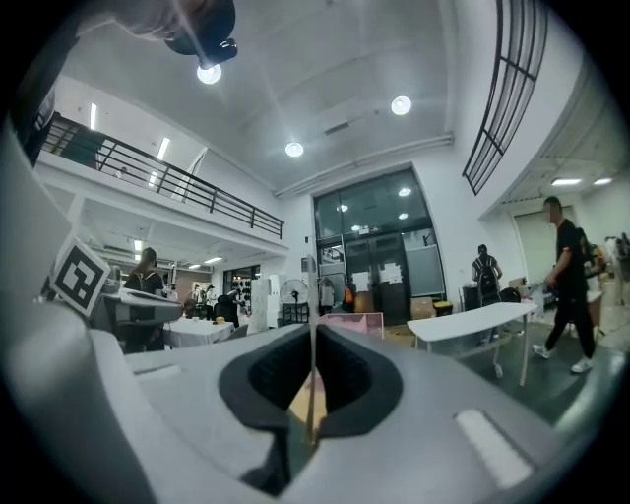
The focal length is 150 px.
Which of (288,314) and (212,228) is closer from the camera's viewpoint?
(212,228)

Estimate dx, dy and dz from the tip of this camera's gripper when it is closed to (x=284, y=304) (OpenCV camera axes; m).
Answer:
(-0.919, 1.410, 3.960)

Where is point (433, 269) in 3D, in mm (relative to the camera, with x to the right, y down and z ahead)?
(2900, 395, 3161)

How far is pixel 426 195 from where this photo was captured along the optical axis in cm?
325.5

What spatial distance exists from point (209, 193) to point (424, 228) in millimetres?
5489

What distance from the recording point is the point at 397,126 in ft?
9.776

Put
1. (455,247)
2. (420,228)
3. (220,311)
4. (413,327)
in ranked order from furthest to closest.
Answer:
1. (420,228)
2. (455,247)
3. (220,311)
4. (413,327)

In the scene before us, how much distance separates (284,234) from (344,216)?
2110 millimetres

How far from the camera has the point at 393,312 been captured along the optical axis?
3411 mm

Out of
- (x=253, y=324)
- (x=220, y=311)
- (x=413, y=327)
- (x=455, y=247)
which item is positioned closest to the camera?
(x=413, y=327)

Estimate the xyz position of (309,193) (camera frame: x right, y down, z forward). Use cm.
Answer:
(-27.3, -208.5, 494.9)

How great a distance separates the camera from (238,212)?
3625mm

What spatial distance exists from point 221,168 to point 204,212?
68.59 inches

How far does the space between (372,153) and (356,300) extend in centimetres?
433.7

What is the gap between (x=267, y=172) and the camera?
4491 mm

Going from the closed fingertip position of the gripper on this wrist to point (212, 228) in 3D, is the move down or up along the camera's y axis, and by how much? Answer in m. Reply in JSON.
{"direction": "up", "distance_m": 0.589}

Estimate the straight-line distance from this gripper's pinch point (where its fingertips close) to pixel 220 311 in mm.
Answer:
2570

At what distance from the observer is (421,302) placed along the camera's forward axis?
2.802 metres

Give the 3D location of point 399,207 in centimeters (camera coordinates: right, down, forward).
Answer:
(234.0, -132.6, 385.7)

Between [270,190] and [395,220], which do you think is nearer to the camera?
[395,220]

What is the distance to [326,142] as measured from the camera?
3.576 metres

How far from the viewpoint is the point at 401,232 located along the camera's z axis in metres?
3.679

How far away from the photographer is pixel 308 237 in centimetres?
465.4

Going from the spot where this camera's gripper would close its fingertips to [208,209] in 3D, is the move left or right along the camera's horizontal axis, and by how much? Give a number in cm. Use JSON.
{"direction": "left", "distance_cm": 256.0}

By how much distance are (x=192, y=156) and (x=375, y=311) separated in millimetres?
7296

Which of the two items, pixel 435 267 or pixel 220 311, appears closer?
pixel 220 311

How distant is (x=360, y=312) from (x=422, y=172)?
168.35 inches
